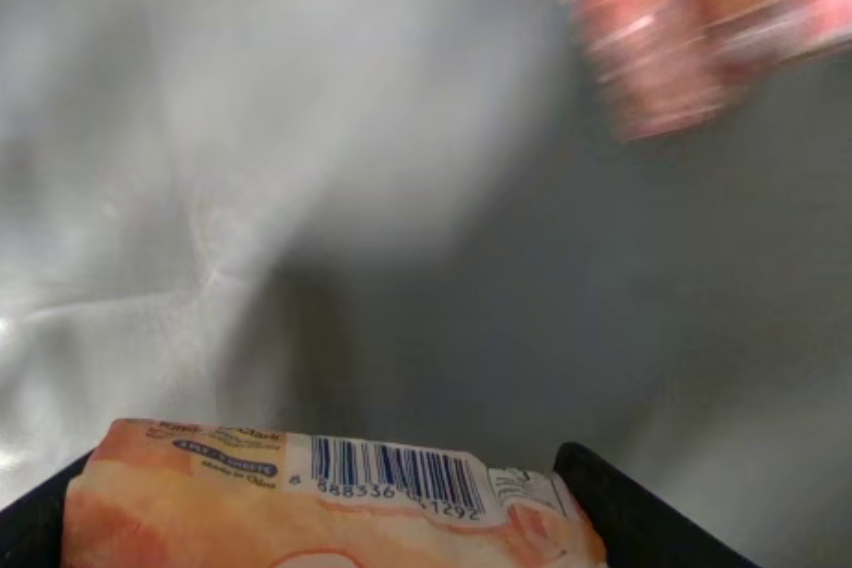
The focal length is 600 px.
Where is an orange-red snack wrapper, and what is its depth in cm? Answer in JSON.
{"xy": [213, 509], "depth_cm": 6.6}
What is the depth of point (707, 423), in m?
0.122
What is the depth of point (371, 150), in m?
0.110
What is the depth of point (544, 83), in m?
0.108
